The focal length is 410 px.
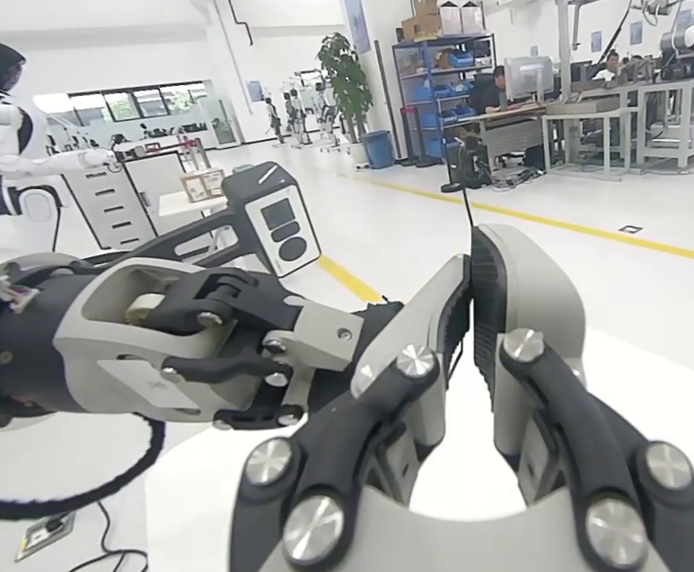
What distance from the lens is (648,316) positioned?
154.1cm

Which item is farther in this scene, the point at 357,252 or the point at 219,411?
the point at 357,252

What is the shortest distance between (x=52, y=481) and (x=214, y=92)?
6.79 m

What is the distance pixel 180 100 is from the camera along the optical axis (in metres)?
7.22

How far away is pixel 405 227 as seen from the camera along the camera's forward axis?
11.153ft

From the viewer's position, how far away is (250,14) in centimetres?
680.9

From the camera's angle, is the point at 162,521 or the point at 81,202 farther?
the point at 81,202

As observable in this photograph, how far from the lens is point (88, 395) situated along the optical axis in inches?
9.19

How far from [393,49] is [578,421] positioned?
17.339 feet

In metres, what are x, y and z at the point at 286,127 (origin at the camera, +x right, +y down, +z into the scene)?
(-0.915, -2.671, 7.063)

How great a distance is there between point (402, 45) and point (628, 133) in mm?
2743

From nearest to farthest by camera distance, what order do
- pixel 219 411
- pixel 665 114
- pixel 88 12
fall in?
pixel 219 411, pixel 665 114, pixel 88 12

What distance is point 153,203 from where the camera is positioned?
11.754ft

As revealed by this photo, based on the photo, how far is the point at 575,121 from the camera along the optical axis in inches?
145.51

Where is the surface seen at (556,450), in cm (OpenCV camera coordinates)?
(3.8, 3.1, 6.8)

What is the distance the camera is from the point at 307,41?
6863 millimetres

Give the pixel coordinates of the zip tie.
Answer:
(468,221)

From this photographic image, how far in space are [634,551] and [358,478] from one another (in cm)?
4.2
